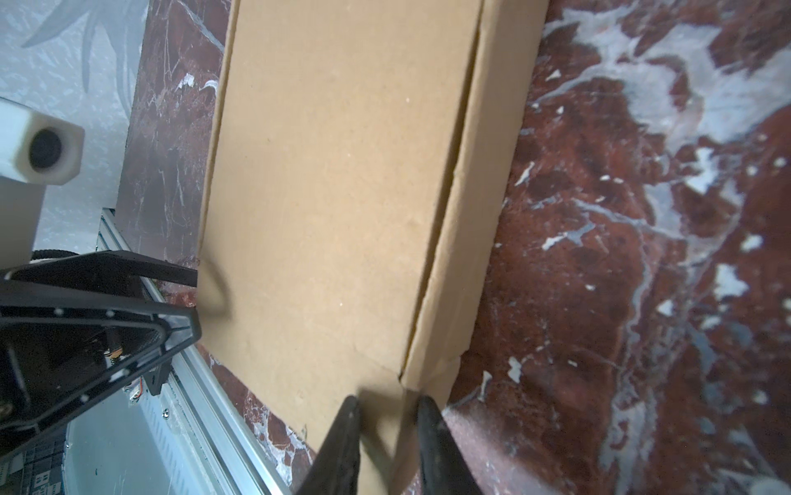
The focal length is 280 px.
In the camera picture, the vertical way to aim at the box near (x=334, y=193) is up.
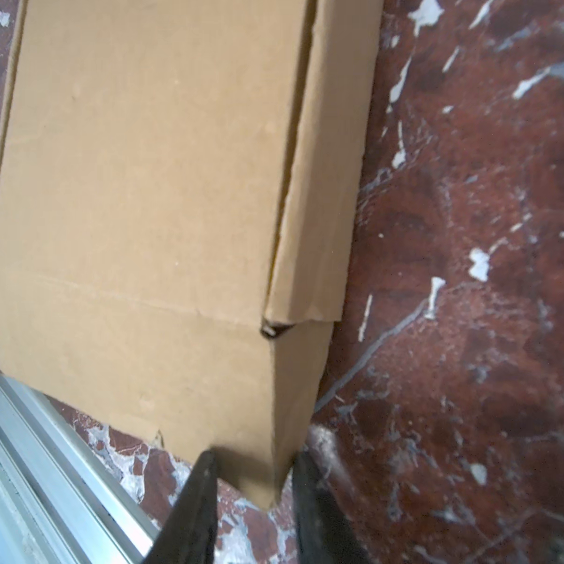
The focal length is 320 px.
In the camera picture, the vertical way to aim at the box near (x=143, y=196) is up.
